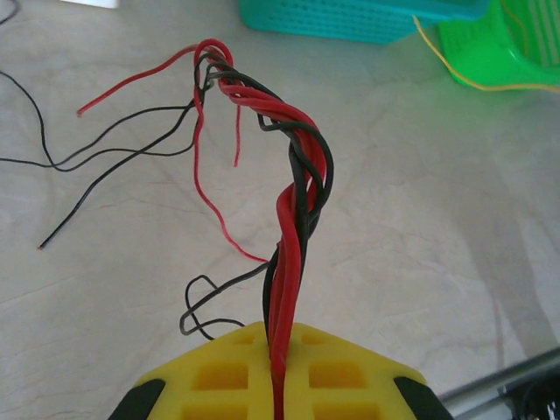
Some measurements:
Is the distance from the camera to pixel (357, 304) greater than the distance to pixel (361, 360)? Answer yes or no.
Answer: Yes.
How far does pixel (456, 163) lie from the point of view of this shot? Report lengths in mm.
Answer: 437
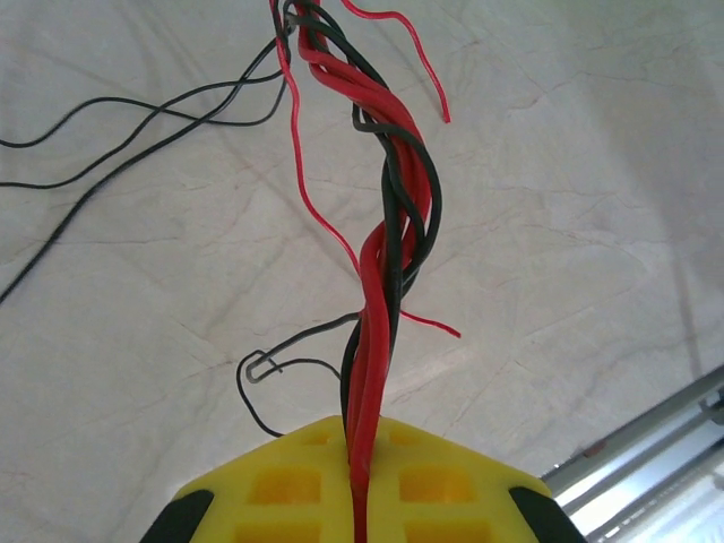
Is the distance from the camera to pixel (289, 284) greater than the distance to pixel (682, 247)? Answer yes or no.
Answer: No.
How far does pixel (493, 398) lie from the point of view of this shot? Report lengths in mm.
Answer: 278
